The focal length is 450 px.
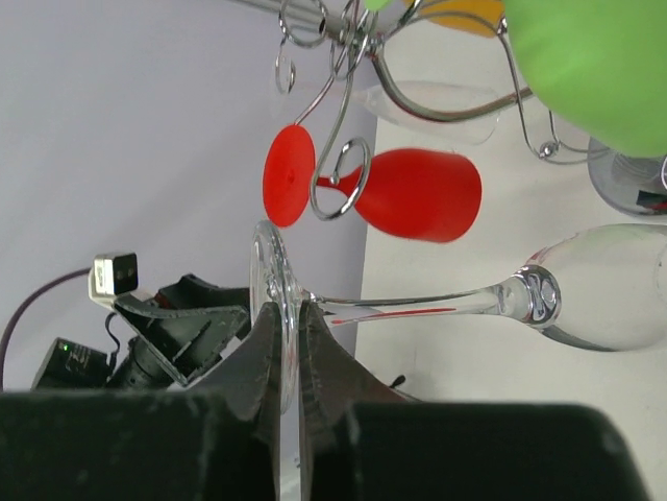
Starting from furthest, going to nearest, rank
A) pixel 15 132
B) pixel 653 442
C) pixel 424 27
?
1. pixel 424 27
2. pixel 15 132
3. pixel 653 442

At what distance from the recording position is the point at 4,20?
0.723 metres

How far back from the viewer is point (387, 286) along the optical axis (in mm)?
843

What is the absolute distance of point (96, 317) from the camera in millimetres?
760

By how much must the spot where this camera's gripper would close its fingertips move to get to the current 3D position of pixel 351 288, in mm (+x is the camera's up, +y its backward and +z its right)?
(-62, -813, 50)

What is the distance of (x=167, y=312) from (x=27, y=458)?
1.283 ft

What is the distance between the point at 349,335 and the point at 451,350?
322 mm

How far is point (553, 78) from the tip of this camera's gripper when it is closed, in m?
0.172

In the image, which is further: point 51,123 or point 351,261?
point 351,261

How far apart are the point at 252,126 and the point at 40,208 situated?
415 millimetres

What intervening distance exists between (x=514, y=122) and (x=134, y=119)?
0.635m

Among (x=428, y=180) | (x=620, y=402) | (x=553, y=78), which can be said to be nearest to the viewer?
(x=553, y=78)

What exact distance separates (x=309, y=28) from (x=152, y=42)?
0.682 m

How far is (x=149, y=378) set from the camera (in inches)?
16.81

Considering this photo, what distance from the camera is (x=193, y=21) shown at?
851 millimetres

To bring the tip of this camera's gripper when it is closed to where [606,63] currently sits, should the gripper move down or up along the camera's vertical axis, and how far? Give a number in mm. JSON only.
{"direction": "up", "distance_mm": 102}

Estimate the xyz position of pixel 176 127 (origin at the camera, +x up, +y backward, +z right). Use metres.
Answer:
(0.232, -0.830, -0.298)

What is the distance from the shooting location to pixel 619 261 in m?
0.192

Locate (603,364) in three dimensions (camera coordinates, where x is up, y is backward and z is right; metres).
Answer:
(-0.110, -0.452, 0.260)

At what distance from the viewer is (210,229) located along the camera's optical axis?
847 mm

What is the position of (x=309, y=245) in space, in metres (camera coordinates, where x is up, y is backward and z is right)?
(0.010, -0.930, -0.053)

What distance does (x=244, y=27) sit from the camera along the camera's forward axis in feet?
2.925

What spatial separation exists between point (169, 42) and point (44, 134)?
0.286 m

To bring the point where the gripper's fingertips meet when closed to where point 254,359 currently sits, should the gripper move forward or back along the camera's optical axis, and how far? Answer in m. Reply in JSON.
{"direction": "back", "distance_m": 0.057}

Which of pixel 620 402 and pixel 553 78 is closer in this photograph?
pixel 553 78

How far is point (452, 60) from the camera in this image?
74.7 cm

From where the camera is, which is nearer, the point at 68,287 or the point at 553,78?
the point at 553,78
